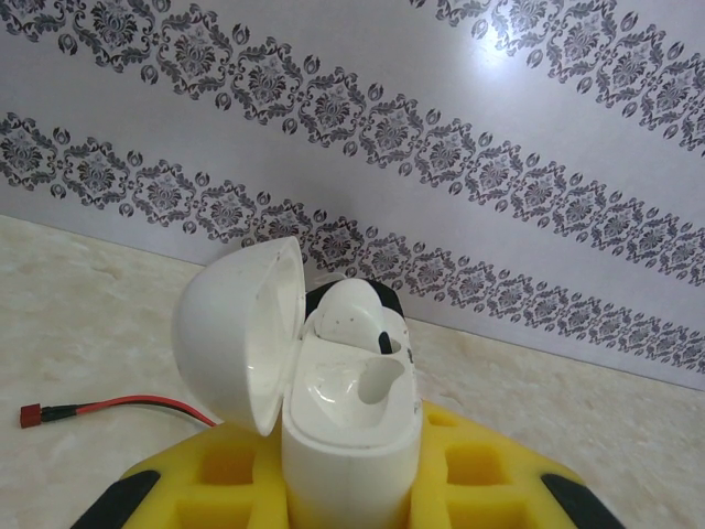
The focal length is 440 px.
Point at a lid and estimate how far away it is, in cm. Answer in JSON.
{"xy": [240, 311], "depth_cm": 6.0}
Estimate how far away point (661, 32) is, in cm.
37.4
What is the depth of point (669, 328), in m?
0.623
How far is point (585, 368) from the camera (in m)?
0.625
